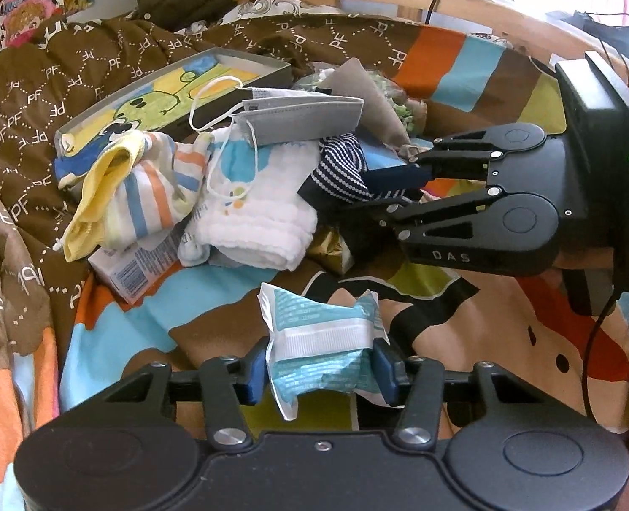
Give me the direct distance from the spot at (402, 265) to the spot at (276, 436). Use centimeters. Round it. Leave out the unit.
21
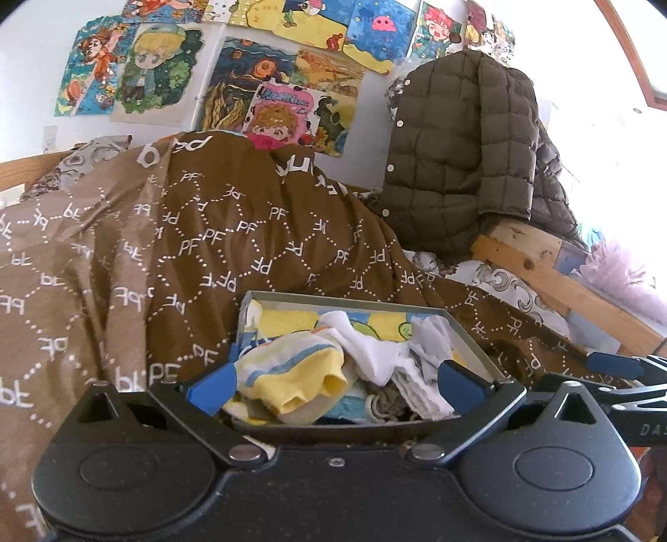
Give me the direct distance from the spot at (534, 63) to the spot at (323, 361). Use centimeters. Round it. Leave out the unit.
194
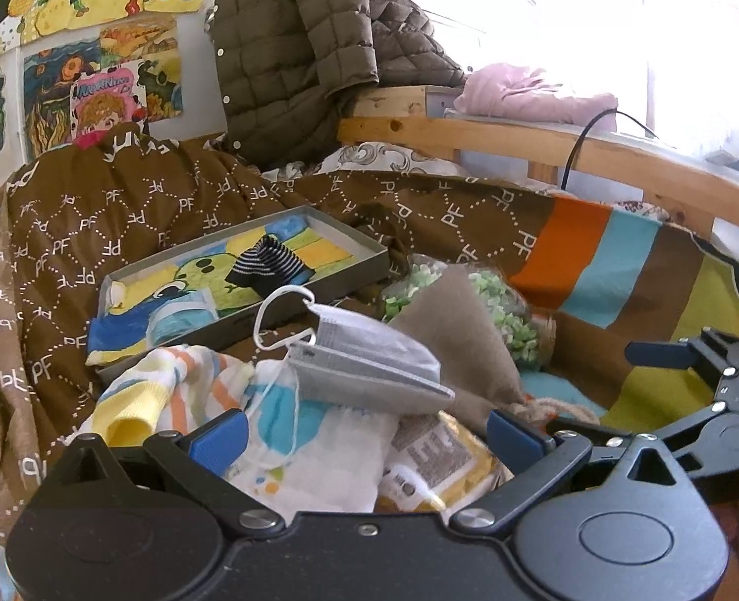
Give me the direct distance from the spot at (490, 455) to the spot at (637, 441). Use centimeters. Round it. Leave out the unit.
13
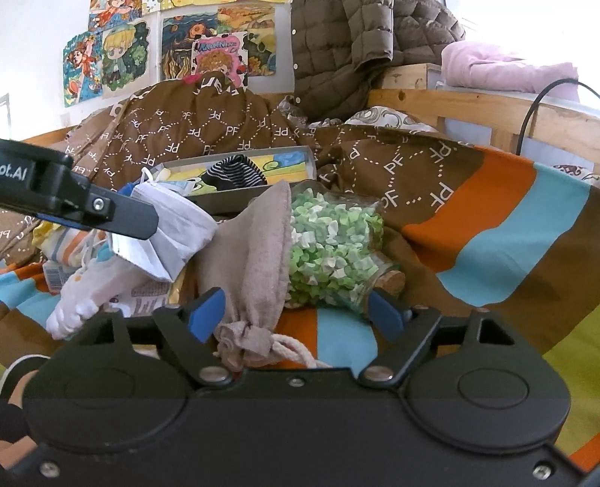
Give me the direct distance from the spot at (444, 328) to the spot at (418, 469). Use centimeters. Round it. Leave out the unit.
6
